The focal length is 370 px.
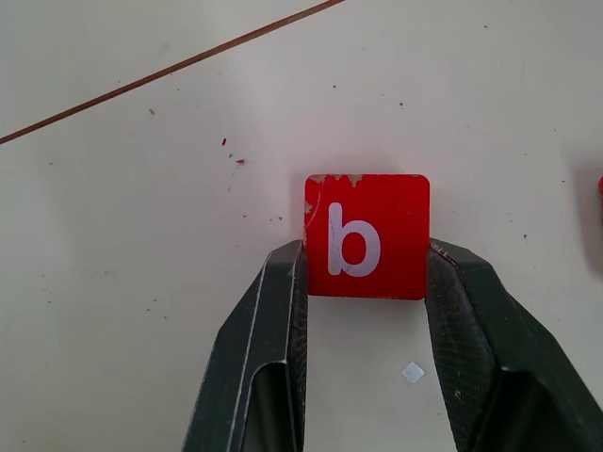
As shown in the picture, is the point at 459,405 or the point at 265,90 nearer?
the point at 459,405

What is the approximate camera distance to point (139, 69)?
0.398 ft

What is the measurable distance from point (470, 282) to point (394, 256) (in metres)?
0.03

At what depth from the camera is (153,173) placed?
119 mm

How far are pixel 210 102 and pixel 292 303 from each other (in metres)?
0.08

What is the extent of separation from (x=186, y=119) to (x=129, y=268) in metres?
0.05

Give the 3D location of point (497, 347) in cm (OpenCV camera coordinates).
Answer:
(3.3, 2.0, 6.0)

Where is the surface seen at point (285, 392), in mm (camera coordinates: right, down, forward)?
(-2, 29, 63)

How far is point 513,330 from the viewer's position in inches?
2.46

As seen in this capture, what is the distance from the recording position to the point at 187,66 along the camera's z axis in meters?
0.12

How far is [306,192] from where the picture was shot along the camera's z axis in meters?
0.10

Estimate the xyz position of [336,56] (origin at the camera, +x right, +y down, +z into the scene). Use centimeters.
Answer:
(1.2, -5.2, 11.4)

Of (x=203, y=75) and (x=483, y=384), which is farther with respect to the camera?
(x=203, y=75)

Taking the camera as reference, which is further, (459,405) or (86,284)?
(86,284)

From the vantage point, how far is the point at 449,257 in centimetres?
8.1

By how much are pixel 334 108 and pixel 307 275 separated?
53mm

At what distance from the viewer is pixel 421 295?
0.09 meters

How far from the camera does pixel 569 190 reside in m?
0.11

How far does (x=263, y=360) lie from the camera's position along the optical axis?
2.42 inches

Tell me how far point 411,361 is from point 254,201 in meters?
0.06
